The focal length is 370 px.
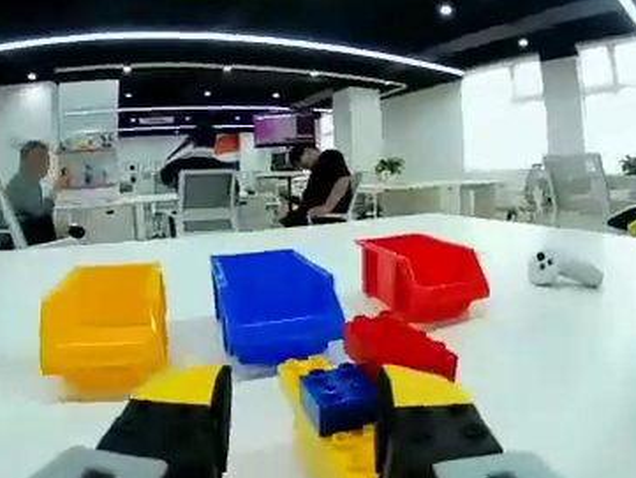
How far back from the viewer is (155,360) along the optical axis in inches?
11.49

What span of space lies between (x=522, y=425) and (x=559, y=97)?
5.288 metres

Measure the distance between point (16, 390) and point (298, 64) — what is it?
536.9 centimetres

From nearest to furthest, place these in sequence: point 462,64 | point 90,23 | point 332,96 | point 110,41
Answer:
point 90,23 < point 110,41 < point 462,64 < point 332,96

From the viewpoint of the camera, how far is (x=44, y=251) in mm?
822

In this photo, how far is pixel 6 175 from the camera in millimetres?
3466

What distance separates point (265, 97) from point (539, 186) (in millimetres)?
4234

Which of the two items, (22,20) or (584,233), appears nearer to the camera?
(584,233)

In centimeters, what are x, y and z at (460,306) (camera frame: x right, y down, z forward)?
(17.7, 8.6, 43.4)

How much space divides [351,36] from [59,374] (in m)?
4.638

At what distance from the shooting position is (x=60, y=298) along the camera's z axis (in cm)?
29.2

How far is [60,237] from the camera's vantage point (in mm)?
2252

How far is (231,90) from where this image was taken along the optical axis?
17.568 feet

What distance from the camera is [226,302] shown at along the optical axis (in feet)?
1.107

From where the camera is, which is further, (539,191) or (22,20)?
(539,191)

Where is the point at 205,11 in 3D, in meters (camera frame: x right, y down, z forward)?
(-1.107, -2.255, 3.080)

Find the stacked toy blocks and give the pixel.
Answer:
(365, 434)

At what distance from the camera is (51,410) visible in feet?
0.741
